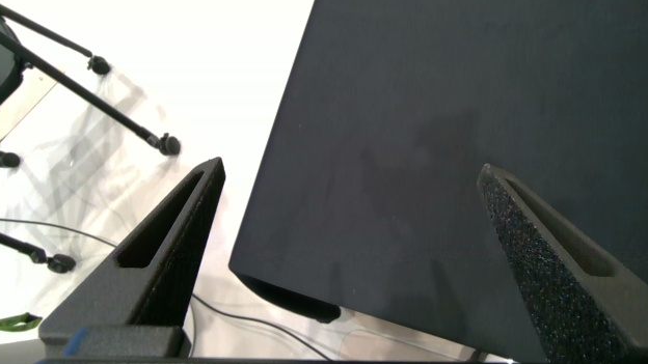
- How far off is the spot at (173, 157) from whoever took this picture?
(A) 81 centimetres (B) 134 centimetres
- B
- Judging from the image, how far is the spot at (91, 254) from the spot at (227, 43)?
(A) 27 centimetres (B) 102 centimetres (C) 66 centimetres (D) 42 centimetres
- B
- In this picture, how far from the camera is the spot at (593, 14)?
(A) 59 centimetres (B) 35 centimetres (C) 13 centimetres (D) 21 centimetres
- B
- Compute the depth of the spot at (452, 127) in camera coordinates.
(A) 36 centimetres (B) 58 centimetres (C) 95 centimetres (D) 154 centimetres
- A
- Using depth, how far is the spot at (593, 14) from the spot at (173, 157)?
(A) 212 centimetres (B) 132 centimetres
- B
